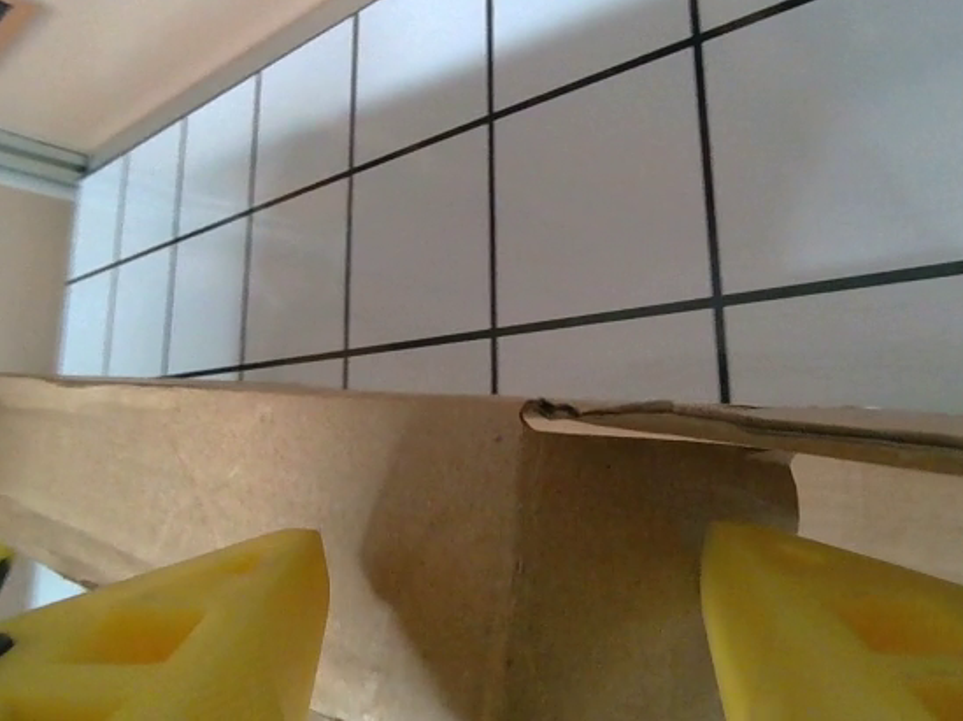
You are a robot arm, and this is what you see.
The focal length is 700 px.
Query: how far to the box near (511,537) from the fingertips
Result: 1.3cm
